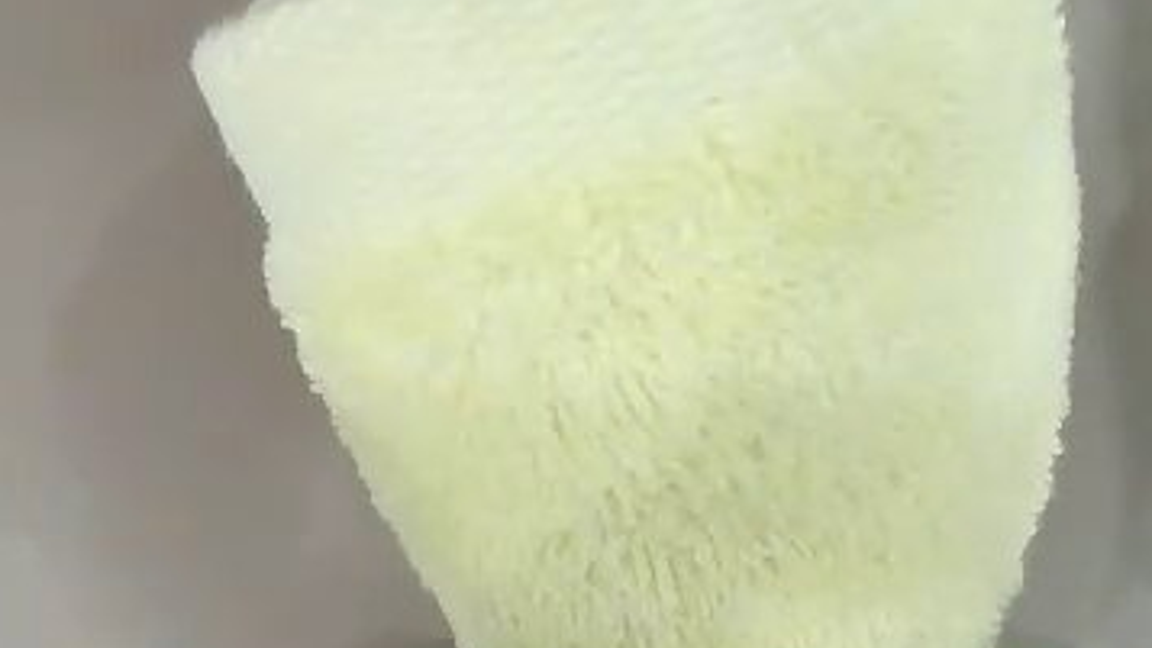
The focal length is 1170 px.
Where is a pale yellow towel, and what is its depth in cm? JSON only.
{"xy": [682, 388], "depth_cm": 9.3}
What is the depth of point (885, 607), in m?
0.10
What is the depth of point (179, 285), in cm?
14.6
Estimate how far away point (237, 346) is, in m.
0.15
